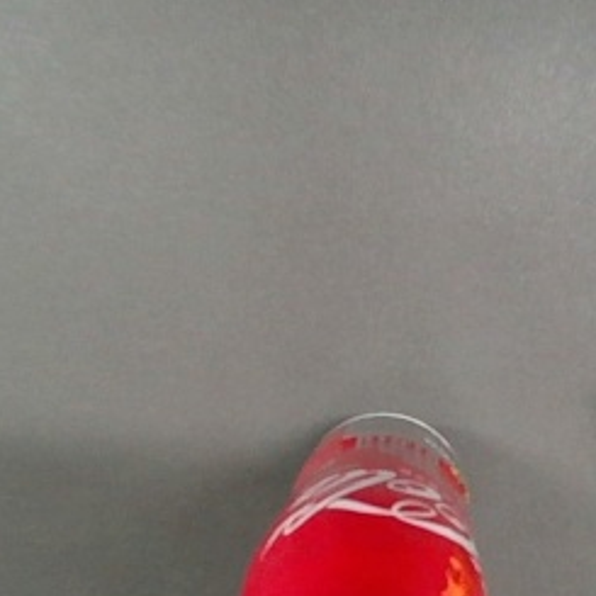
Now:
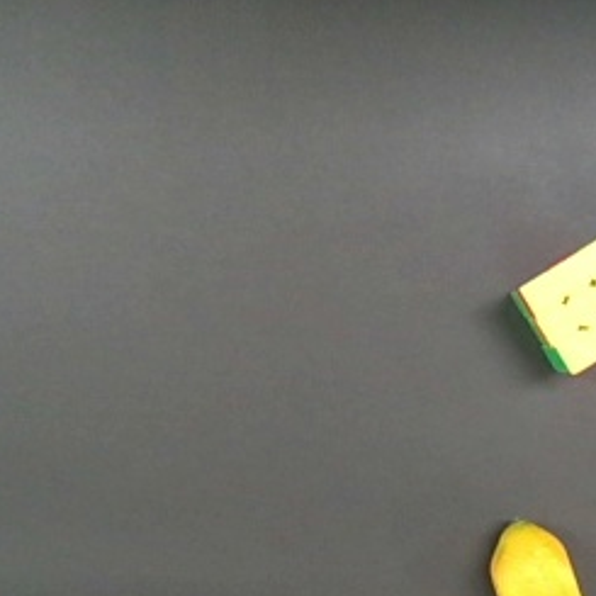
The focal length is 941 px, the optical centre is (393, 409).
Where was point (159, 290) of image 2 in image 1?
[43, 299]
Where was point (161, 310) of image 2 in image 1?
[44, 334]
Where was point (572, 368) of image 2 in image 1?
out of view
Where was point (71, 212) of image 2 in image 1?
out of view
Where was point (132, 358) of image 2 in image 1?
out of view
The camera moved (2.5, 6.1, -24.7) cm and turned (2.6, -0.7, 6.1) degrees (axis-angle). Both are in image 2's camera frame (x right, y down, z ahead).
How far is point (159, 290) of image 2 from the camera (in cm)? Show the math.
Same point in image 1: (43, 299)
Lens distortion: small
Without the rotation = (43, 299) rotated by (-2.6, 0.7, -6.1) degrees = (50, 379)
Parallax in x = 50 − 159 = -109 px
Pixels from centre = 50 − 393 = -343 px
Depth = (focal length × move right − pixels from centre × move ahead) / parallax = (941 × 2.5 − (-343) × (-24.7)) / (-109) = (2352.5 − 8472.1) / (-109) = -6119.6 / (-109) = 56.1 cm
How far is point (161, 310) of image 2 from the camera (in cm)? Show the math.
Same point in image 1: (44, 334)
Lens distortion: small
Without the rotation = (44, 334) rotated by (-2.6, 0.7, -6.1) degrees = (54, 414)
Parallax in x = 54 − 161 = -107 px
Pixels from centre = 54 − 393 = -339 px
Depth = (focal length × move right − pixels from centre × move ahead) / parallax = (941 × 2.5 − (-339) × (-24.7)) / (-107) = (2352.5 − 8373.3) / (-107) = -6020.8 / (-107) = 56.3 cm
